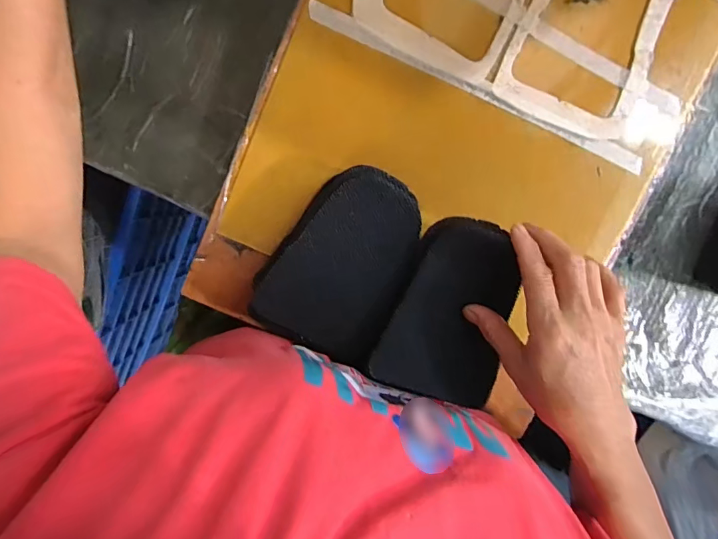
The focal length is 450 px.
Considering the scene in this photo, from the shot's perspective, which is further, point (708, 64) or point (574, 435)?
point (708, 64)

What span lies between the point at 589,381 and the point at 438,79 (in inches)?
10.72

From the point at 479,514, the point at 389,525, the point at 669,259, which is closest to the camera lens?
the point at 389,525

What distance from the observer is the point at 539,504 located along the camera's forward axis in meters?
0.278

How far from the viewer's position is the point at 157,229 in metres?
0.752

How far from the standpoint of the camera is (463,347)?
368mm

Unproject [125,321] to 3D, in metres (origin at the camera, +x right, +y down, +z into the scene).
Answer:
(-0.403, 0.089, 0.762)

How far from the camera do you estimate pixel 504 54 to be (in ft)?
1.303

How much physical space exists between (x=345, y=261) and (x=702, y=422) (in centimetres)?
44.6

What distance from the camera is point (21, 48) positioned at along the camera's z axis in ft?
0.830

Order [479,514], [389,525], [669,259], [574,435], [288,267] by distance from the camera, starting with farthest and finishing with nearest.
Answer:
[669,259] > [288,267] > [574,435] > [479,514] > [389,525]

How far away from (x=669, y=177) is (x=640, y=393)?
22.8 centimetres

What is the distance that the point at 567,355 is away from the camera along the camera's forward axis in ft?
0.972

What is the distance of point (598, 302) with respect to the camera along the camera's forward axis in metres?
0.313

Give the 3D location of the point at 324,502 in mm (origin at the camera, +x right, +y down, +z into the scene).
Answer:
(-16, 105, 202)

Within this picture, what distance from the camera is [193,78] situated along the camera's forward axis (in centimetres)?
42.1

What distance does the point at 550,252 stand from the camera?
0.325 meters

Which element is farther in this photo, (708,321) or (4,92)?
(708,321)

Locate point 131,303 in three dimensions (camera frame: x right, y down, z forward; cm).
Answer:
(-39.0, 5.9, 75.7)

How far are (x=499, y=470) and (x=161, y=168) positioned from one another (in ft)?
1.267

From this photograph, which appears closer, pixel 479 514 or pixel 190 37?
pixel 479 514

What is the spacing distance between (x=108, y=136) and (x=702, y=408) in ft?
2.228

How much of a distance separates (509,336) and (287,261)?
0.178 meters
